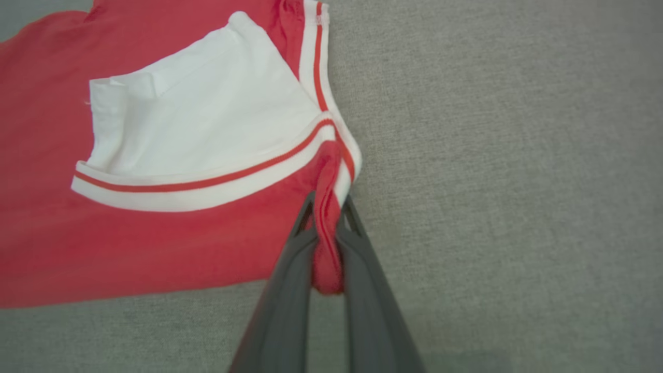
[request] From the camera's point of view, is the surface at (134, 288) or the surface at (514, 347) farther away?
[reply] the surface at (134, 288)
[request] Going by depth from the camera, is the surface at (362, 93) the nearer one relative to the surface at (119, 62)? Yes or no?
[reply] yes
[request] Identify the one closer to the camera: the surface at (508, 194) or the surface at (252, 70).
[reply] the surface at (508, 194)
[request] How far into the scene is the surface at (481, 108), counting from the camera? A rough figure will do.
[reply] approx. 14 centimetres
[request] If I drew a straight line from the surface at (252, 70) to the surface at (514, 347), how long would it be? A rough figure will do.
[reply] approx. 20 centimetres
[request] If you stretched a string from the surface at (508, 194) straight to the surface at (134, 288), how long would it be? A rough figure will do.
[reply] approx. 21 centimetres
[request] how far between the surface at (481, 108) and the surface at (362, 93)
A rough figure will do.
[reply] approx. 7 centimetres
